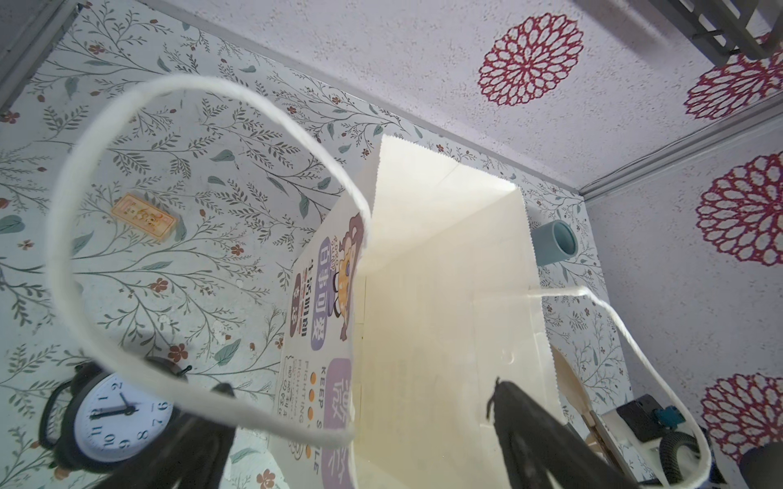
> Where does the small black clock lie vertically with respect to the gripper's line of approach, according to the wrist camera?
Roughly 6.3 inches down.
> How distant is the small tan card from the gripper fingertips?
About 14.3 inches from the small tan card.
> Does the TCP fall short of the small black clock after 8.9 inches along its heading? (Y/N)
N
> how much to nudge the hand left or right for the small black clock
That's 9.0 inches left.
